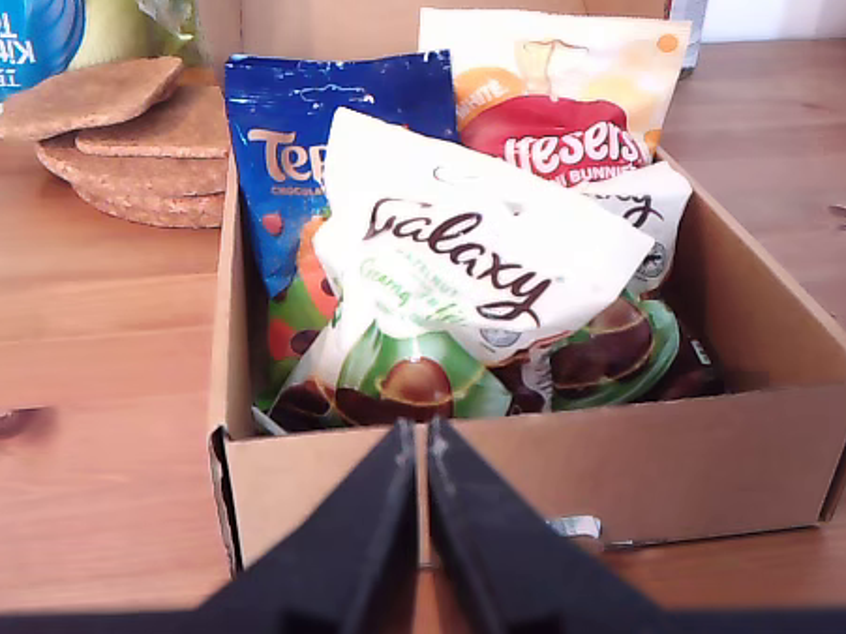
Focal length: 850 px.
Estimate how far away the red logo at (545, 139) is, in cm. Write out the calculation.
True size ≈ 8.5 cm
Endpoints: (459, 131), (646, 149)
Apparent size = √((646 - 459)² + (149 - 131)²) = 188 px
Depth = focal length · true size / apparent size = 850 · 8.5 / 188 = 38.4 cm
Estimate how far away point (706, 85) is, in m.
0.65
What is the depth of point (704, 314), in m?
0.35
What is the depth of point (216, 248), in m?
0.45
